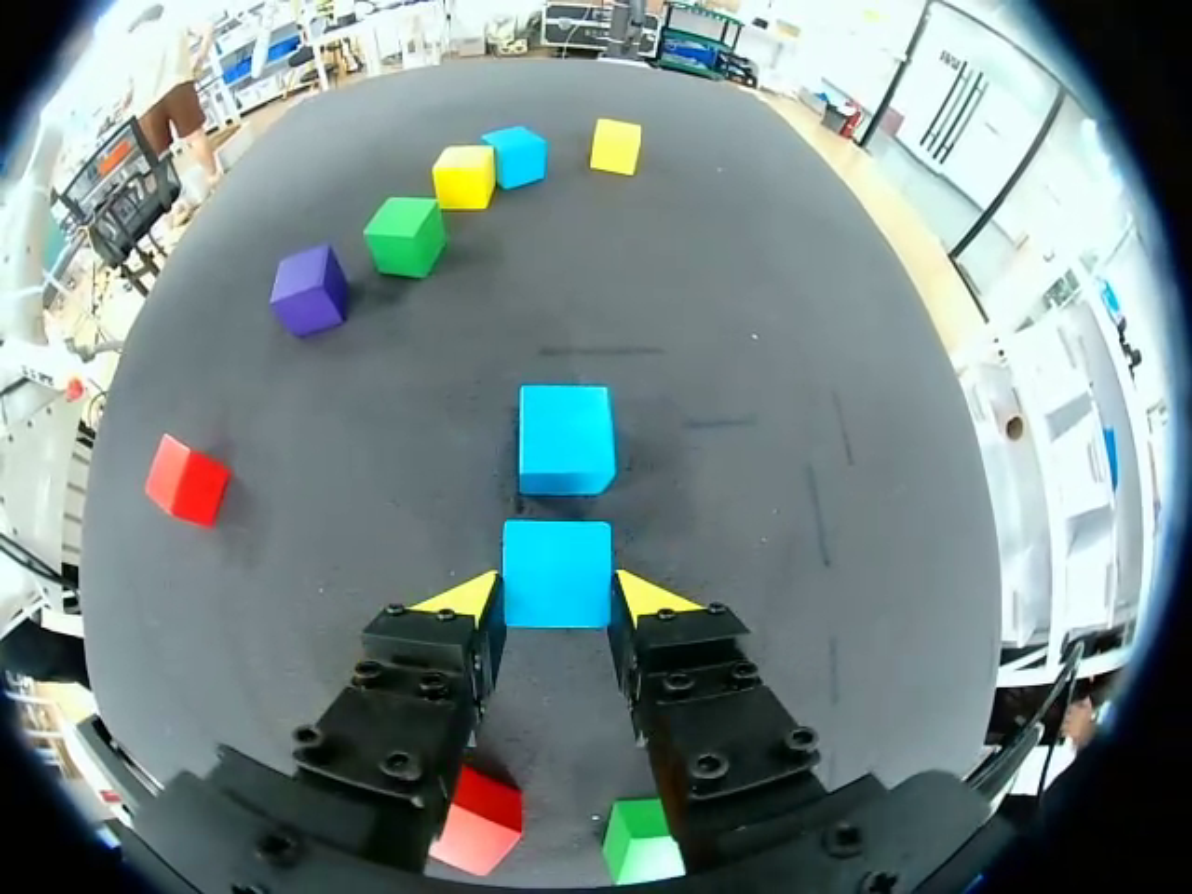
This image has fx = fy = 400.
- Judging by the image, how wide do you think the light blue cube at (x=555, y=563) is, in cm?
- About 2.9 centimetres.
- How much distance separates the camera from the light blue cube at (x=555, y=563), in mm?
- About 101 millimetres.
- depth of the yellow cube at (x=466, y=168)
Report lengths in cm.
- About 17.5 centimetres.
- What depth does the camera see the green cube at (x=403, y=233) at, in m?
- About 0.153 metres.
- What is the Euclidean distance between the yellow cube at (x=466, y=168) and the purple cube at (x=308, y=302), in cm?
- About 11.0 centimetres.
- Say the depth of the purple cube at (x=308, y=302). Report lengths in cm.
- About 14.5 centimetres.
